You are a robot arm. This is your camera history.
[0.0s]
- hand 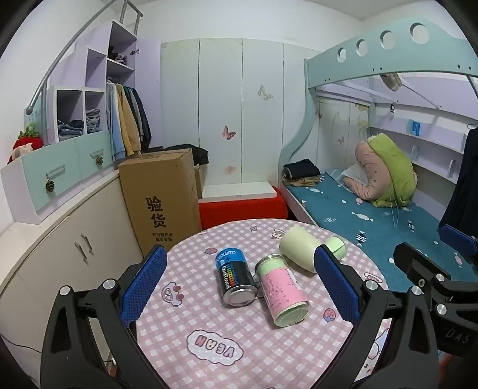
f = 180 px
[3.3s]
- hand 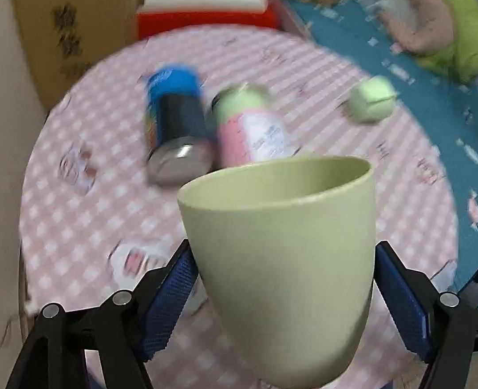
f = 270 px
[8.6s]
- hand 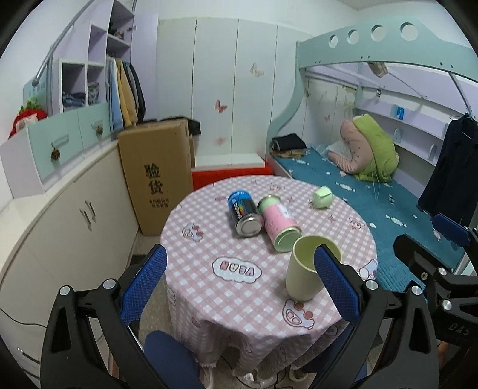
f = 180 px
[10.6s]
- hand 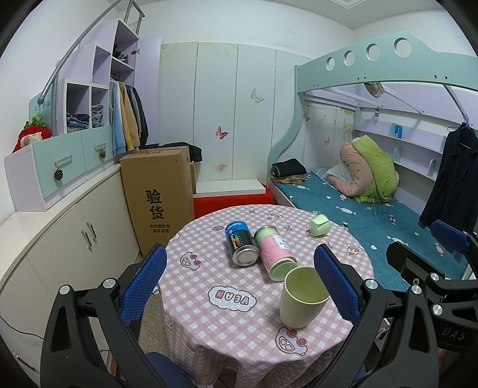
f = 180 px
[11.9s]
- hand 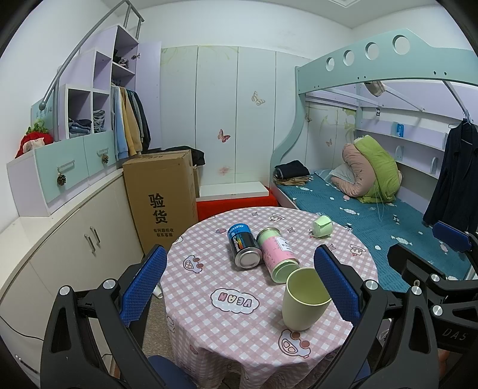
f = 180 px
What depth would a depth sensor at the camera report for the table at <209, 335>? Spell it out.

Twenty-five centimetres

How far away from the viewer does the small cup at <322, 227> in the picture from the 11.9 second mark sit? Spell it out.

Forty-nine centimetres

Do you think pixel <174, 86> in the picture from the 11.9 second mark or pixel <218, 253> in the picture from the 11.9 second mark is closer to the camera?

Pixel <218, 253> in the picture from the 11.9 second mark

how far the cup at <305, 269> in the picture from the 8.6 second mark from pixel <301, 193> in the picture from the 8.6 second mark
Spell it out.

Forty-one centimetres

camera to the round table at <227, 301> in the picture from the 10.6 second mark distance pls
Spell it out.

Thirty-two centimetres

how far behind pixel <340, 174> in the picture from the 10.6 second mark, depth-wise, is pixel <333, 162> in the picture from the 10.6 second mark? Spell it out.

Forty-four centimetres

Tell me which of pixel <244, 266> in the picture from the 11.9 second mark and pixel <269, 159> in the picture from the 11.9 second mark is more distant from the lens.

Pixel <269, 159> in the picture from the 11.9 second mark

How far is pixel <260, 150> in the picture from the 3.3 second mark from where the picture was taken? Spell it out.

Twenty-two centimetres

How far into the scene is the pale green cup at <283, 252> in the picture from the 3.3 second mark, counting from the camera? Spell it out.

Eight centimetres

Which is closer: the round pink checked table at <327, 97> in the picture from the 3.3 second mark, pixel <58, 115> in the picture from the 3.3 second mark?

Pixel <58, 115> in the picture from the 3.3 second mark

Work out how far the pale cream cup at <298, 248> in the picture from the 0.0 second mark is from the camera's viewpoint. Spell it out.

Thirty-eight centimetres

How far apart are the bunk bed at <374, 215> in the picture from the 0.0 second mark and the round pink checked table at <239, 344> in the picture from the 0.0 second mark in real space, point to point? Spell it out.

One hundred thirty centimetres

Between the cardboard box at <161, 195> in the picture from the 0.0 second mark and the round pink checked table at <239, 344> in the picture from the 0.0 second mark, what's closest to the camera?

The round pink checked table

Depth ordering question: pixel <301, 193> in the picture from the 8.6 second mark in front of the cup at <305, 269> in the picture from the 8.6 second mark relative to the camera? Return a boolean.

False

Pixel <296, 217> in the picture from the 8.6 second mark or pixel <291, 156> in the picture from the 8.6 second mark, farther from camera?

Pixel <291, 156> in the picture from the 8.6 second mark

